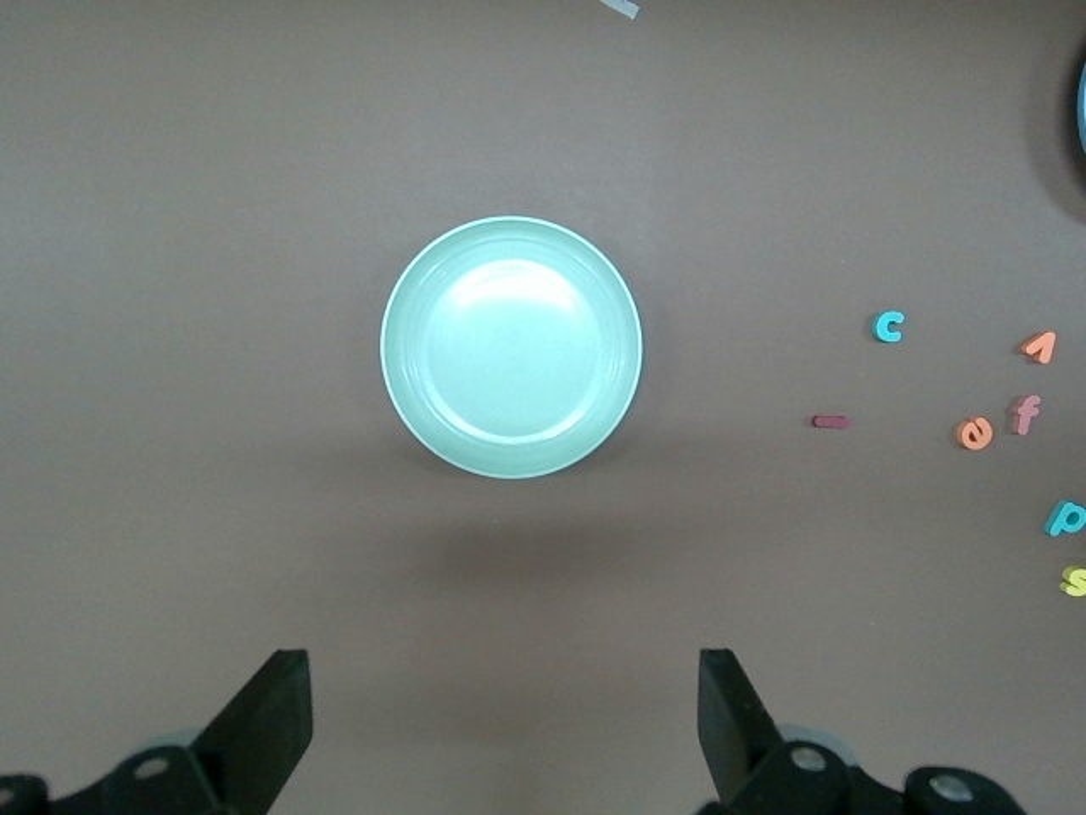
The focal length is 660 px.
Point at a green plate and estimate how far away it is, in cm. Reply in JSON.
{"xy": [511, 331], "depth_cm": 51.5}
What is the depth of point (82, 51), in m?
0.481
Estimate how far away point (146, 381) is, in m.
0.518
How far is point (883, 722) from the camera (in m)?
0.580
